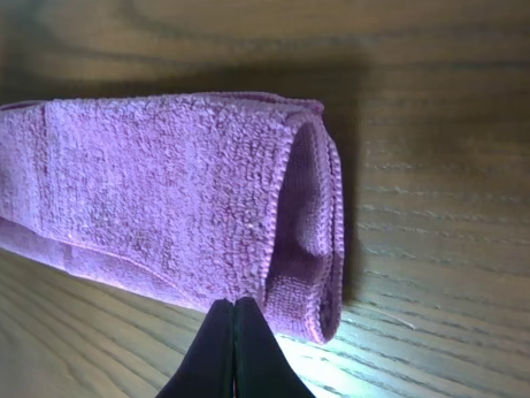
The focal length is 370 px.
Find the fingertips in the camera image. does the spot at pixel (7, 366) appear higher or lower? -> Lower.
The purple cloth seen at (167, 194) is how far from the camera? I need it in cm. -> About 15.9 centimetres.
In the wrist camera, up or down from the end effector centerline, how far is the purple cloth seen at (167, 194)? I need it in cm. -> Up by 0.3 centimetres.
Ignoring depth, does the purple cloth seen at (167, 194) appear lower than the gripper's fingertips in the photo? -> No.
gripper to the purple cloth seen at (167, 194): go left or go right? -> Left.
